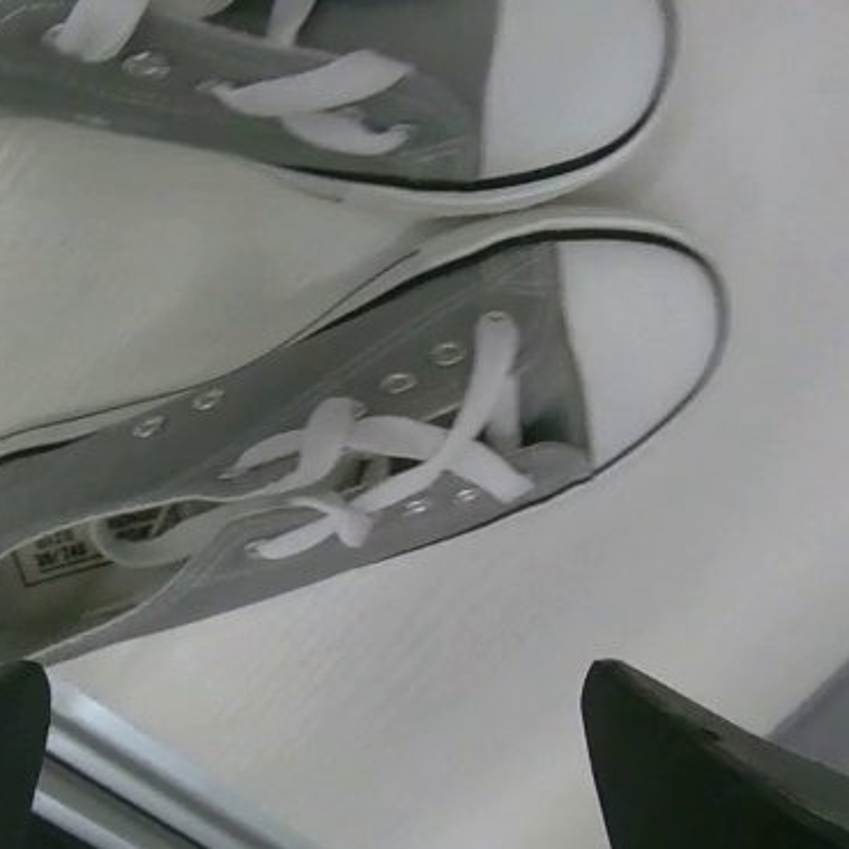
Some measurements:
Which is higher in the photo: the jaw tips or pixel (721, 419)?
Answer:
Pixel (721, 419)
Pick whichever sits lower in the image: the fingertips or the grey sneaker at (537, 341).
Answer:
The fingertips
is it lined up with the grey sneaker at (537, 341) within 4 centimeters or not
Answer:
Nope
